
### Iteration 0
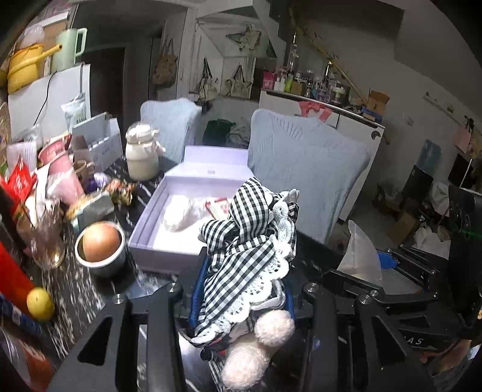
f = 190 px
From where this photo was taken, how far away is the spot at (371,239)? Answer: 1.44 metres.
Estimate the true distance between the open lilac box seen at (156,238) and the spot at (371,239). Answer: 1.84 metres.

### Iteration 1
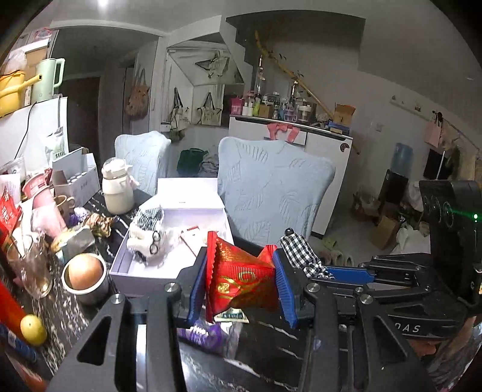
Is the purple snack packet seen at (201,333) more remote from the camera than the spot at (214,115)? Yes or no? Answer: No.
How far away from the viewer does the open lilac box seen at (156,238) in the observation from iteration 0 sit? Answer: 0.32 metres.

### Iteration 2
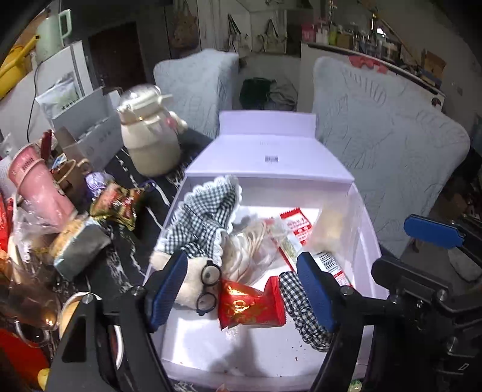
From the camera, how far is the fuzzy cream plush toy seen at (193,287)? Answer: 0.14 metres.
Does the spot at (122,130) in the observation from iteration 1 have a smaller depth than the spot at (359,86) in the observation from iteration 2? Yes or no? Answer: No.

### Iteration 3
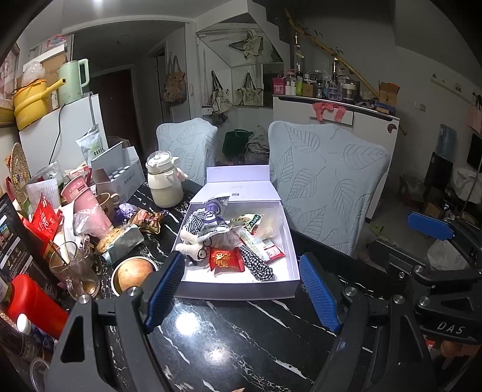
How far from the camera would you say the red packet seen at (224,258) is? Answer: 0.33 metres.
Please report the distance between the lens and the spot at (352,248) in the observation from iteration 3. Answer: 0.54 metres.
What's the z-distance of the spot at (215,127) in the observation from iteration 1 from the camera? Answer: 2.17 metres.
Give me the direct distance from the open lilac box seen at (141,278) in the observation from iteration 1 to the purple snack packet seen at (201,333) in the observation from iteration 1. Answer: 0.13 metres.
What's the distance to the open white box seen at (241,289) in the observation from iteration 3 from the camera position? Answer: 0.27 metres.
